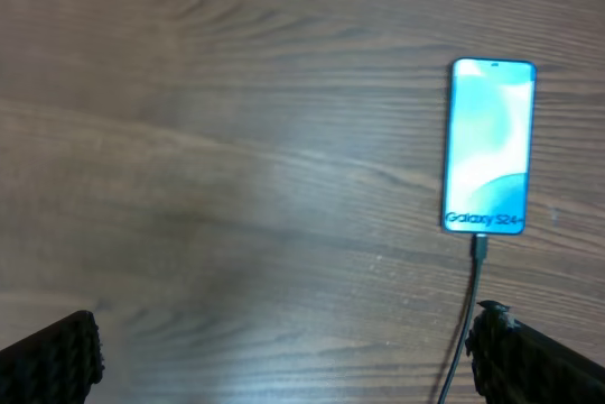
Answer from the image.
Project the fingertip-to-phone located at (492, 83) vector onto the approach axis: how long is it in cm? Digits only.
26.8
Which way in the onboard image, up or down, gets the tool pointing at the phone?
up
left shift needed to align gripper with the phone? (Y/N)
N
